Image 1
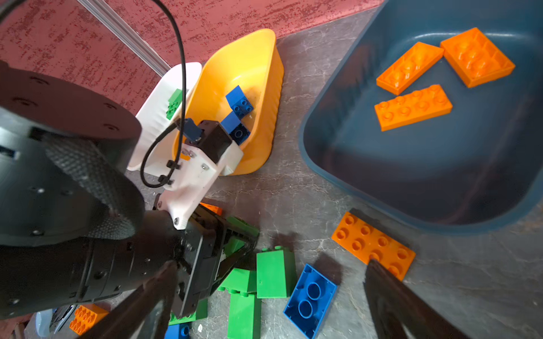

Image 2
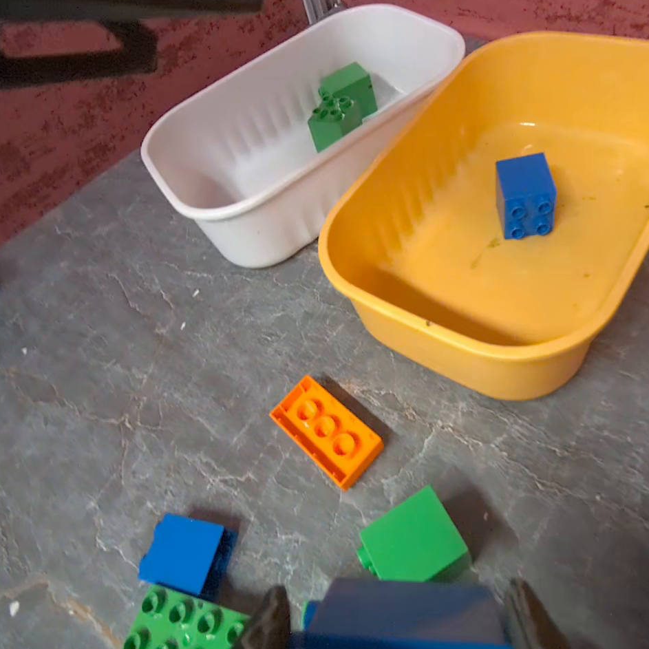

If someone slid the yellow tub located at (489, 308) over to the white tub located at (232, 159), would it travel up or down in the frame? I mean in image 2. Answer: up
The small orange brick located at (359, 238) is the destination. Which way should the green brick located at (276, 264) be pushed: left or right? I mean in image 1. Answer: right
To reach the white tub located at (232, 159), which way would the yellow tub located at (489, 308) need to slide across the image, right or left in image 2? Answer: left
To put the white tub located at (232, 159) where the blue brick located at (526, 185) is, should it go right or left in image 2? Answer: right
